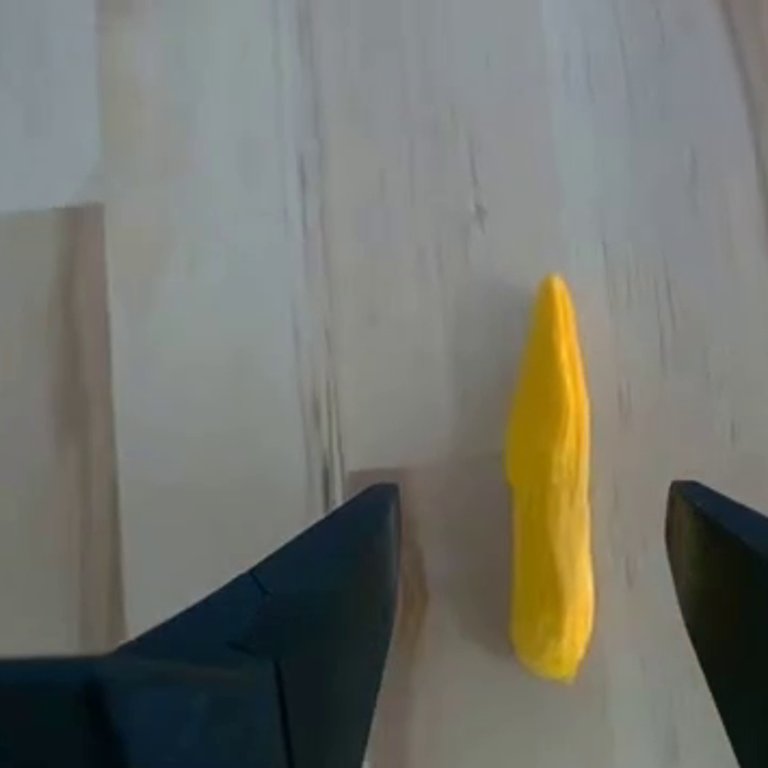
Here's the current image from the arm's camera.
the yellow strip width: 1.4 centimeters
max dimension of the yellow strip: 6.8 centimeters
